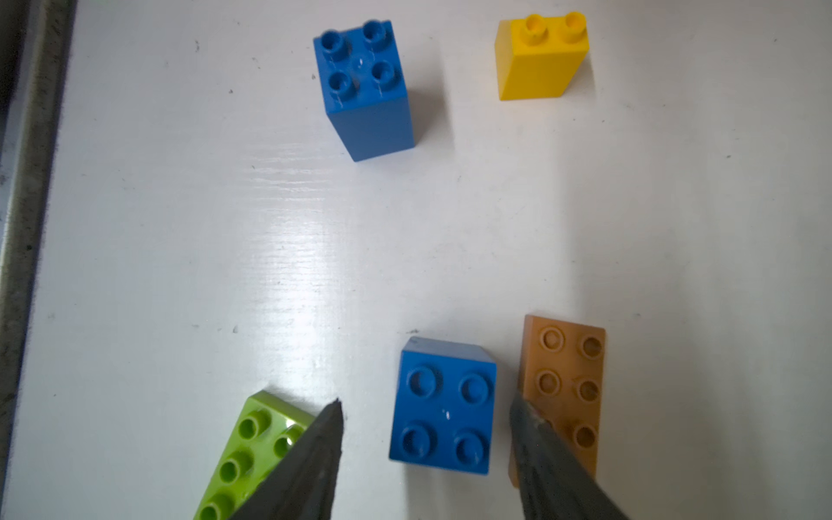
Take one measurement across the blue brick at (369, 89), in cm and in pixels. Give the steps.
Real size ≈ 3.1 cm
Edges: (323, 100), (404, 81)
Size in the image = sqrt((404 - 323)^2 + (100 - 81)^2) = 83 px
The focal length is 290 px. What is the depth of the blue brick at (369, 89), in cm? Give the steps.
Distance = focal length * real size / size in the image = 290 * 3.1 / 83 = 10.8 cm
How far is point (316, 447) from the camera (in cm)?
7.7
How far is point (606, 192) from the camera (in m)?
0.141
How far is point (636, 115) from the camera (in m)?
0.146
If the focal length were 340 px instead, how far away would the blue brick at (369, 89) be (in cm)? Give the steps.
Distance = focal length * real size / size in the image = 340 * 3.1 / 83 = 12.7 cm
